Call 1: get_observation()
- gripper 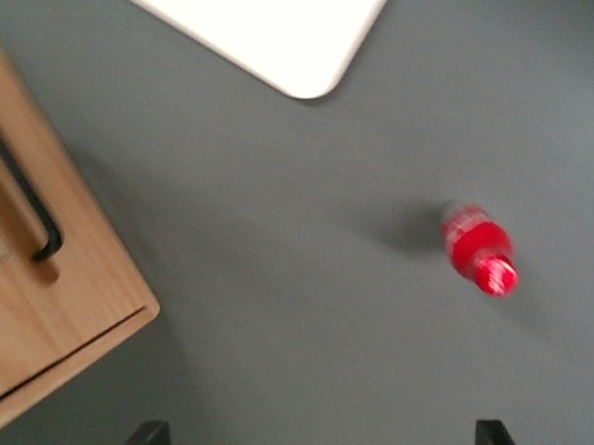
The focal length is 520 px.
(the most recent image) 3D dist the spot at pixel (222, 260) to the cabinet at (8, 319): 22 centimetres.
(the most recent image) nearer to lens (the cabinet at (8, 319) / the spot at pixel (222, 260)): The cabinet at (8, 319).
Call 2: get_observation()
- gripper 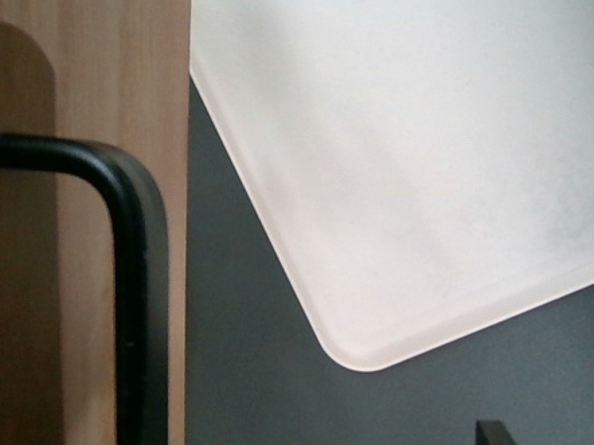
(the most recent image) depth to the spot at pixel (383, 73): 34 centimetres.
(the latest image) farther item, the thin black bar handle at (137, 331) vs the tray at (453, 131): The tray.
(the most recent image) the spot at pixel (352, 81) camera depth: 35 centimetres.
